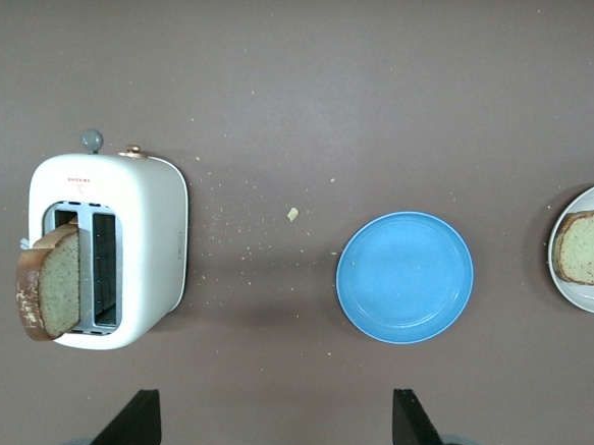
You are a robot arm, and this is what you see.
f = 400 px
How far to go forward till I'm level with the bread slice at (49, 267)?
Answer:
Approximately 21.7 cm.
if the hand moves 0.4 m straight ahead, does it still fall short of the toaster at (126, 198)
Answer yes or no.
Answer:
No.
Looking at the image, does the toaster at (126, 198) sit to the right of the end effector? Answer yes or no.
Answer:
No.
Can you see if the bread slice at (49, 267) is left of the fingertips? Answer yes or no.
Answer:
Yes.
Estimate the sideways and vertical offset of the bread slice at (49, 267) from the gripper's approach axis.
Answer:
23.6 cm to the left, 2.5 cm up.
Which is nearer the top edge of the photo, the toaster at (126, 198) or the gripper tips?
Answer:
The toaster at (126, 198).
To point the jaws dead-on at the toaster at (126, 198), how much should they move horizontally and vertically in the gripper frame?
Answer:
17.8 cm to the left, 9.4 cm up.
